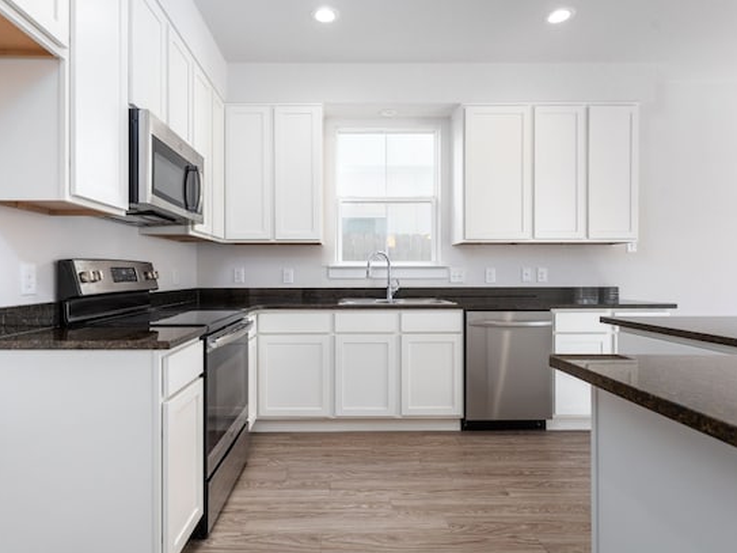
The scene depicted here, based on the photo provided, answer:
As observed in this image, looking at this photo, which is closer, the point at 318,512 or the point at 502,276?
the point at 318,512

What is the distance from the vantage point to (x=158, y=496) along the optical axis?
1.50 meters

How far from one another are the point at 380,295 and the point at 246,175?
1425 mm

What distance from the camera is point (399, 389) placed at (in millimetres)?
3181

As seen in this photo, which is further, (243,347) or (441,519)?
(243,347)

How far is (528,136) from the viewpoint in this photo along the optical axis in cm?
344

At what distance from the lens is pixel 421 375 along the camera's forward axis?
319 cm

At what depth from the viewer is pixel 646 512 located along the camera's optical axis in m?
0.92

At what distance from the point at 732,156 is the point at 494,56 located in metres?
2.25

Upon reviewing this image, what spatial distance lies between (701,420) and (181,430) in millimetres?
1583

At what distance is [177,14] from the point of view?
2393 mm

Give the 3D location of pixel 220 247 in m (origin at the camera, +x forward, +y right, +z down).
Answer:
(3.72, -1.23, -0.24)

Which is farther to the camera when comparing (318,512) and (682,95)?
(682,95)

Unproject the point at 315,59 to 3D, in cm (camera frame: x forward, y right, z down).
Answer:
(341, -40, -165)

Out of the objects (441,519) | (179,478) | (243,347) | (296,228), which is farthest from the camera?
(296,228)

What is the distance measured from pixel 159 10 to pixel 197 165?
2.46 feet

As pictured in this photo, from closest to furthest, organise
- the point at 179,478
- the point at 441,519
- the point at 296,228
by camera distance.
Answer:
1. the point at 179,478
2. the point at 441,519
3. the point at 296,228

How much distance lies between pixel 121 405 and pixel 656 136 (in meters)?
4.31

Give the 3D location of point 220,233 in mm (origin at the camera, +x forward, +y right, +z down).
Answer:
(3302, -1092, -320)

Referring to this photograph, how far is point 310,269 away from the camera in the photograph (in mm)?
3774

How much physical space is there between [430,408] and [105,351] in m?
2.26

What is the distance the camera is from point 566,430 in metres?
3.28

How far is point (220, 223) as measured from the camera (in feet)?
10.8
